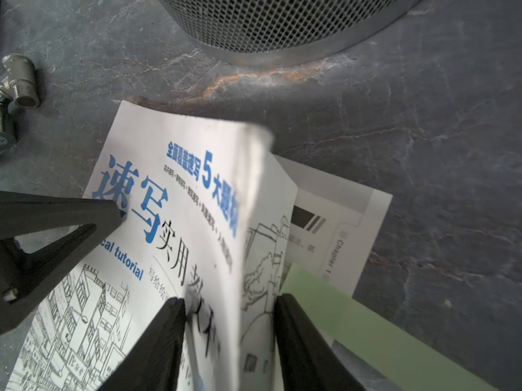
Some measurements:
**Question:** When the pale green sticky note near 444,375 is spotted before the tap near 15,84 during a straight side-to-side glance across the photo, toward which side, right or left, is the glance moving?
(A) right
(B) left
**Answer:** B

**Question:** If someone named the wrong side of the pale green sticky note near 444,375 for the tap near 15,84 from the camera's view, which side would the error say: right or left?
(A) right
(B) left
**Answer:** A

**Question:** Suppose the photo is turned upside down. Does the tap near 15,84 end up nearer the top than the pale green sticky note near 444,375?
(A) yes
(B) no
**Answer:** B

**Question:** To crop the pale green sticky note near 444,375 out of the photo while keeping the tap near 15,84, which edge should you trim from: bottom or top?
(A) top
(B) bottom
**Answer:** B

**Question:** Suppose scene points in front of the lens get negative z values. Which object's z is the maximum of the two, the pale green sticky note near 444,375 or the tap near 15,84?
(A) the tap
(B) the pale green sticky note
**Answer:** B

